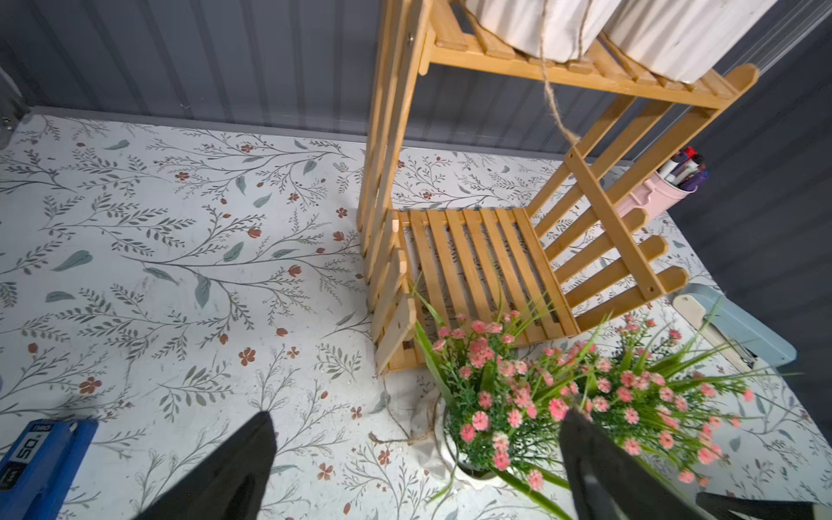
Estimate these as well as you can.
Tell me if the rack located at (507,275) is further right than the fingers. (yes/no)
Yes.

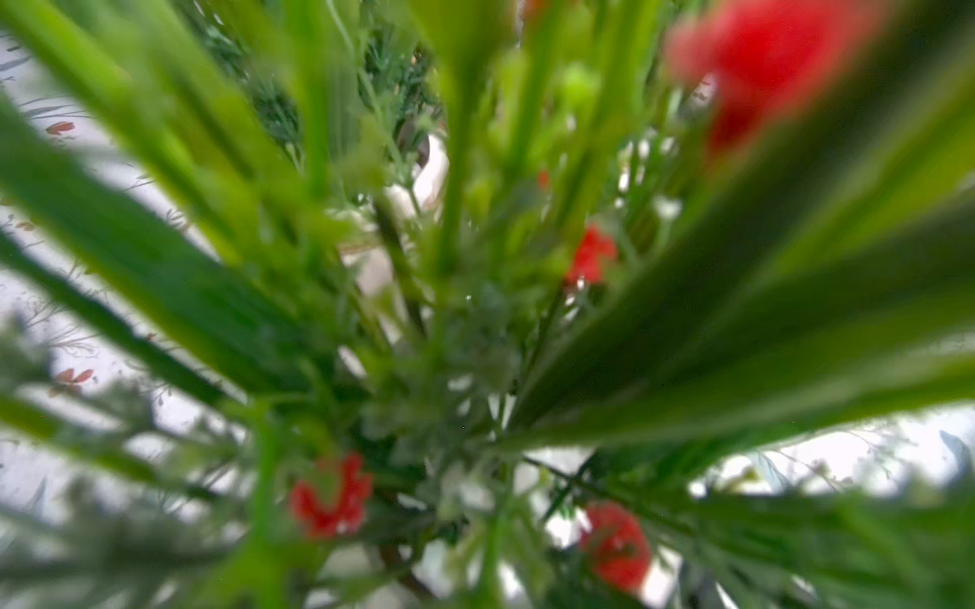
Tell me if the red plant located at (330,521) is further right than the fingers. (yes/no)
No.

